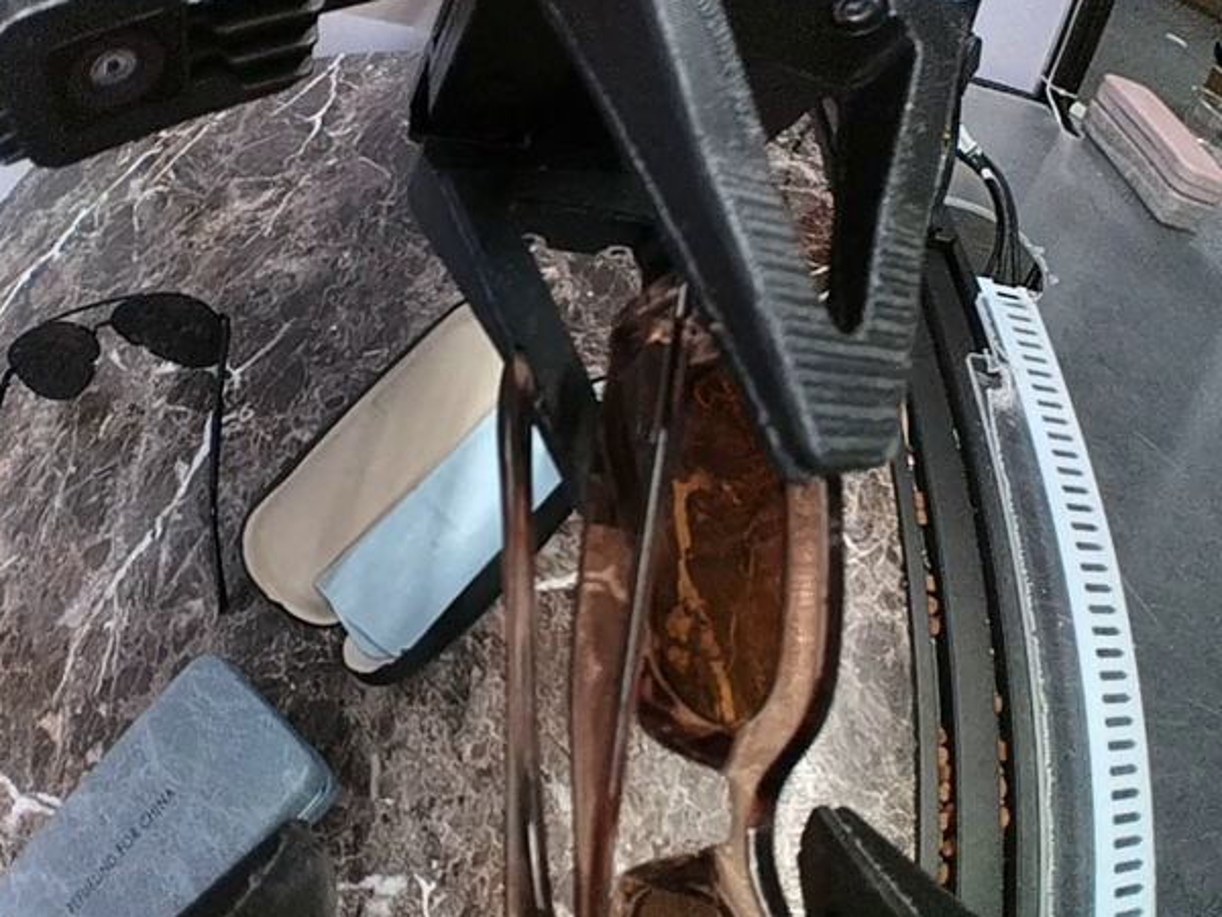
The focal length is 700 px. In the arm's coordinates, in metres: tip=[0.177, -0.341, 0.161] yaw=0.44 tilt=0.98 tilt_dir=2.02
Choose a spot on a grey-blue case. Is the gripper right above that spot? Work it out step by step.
Grey-blue case: pixel (210, 769)
Spot straight below the gripper: (570, 856)
Offset right in the image ≈ -0.121 m
Offset up in the image ≈ 0.025 m
Image right, in the arm's axes = (cos(yaw), sin(yaw)) = (cos(0.44), sin(0.44)) = (0.905, 0.426)
Image up, in the arm's axes = (-sin(yaw), cos(yaw)) = (-0.426, 0.905)
Move = offset right × image right + offset up × image up = -0.121 × (0.905, 0.426) + 0.025 × (-0.426, 0.905) = (-0.120, -0.029) m
Goal = tip + move = (0.177, -0.341) + (-0.120, -0.029) = (0.057, -0.370) m
Distance to move = √((-0.120)² + (-0.029)²) = 0.123 m
Lined up (within 0.02 m)? 0.123 ≥ 0.02, so no
